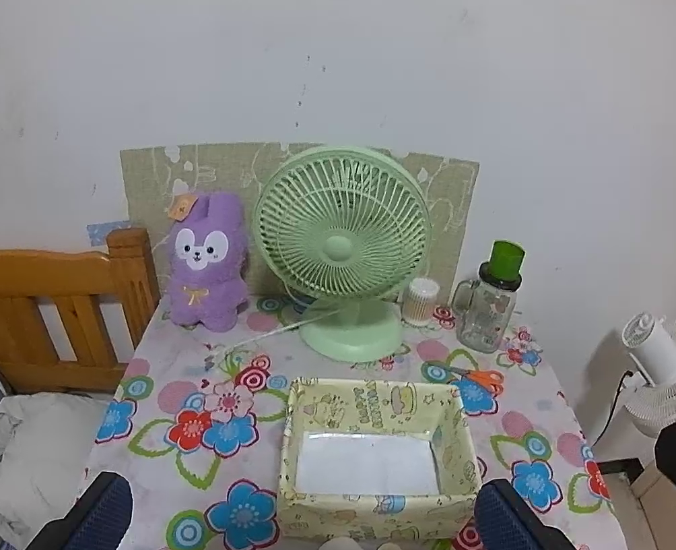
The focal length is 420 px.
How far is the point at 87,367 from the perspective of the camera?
797mm

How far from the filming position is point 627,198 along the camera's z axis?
69.1cm

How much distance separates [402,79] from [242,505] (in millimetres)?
631

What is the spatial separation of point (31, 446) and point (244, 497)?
377 mm

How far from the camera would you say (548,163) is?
0.662m

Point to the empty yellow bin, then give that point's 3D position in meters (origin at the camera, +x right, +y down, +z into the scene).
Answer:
(379, 462), at (0.053, 0.223, 0.462)

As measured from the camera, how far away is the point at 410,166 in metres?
0.667

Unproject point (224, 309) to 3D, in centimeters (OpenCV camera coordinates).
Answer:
(-18.4, 5.3, 65.4)

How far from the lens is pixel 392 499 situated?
327 mm

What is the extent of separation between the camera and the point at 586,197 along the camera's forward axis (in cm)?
69.4

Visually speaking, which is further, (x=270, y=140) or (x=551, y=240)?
(x=551, y=240)

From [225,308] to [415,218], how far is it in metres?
0.345

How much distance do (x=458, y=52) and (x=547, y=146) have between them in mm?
226

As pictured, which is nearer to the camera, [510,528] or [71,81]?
[510,528]

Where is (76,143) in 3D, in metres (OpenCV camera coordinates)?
(-0.437, -0.252, 0.590)

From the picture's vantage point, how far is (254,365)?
604 millimetres

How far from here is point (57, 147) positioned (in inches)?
23.10

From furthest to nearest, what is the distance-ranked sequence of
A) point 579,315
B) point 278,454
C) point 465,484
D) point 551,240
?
point 579,315, point 551,240, point 278,454, point 465,484
